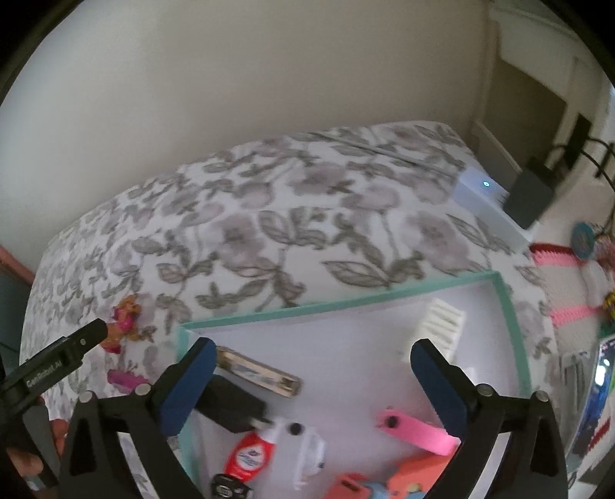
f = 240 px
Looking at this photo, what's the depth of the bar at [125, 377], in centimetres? 19.2 centimetres
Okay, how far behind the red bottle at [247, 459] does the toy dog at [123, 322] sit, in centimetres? 7.7 centimetres
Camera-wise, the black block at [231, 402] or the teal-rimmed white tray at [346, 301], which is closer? The black block
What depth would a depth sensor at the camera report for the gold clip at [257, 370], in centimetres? 16.7 centimetres
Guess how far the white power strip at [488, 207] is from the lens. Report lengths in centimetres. 20.1 centimetres
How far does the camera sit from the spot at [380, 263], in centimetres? 21.8 centimetres
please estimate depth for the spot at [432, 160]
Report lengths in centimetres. 27.1 centimetres
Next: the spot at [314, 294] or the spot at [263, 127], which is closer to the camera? The spot at [314, 294]
